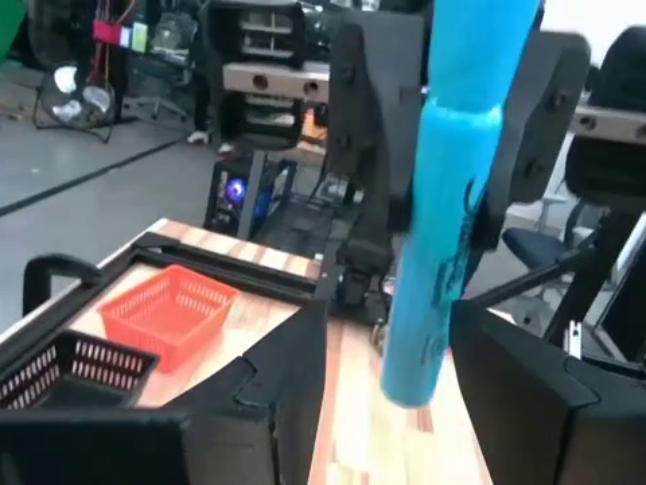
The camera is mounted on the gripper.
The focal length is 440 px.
(1) I'd like the distance from the camera to pixel (508, 46). Report lengths in centimeters. Answer in JSON.
Solution: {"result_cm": 7.9}
(2) Let me know the depth of pixel (508, 447). Report lengths in centimeters. Answer in JSON.
Solution: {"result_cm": 7.5}
(3) How far is pixel (582, 333) from where the picture was taken (centimeters)? Answer in JSON.
Solution: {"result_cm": 73.2}
(4) Pixel (404, 272) is how far from pixel (508, 447) (centimeters)? Answer in JSON.
Solution: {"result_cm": 4.9}
(5) Measure pixel (598, 402) to pixel (582, 333), straight line. Report lengths in centimeters. Answer in JSON.
Solution: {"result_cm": 80.6}
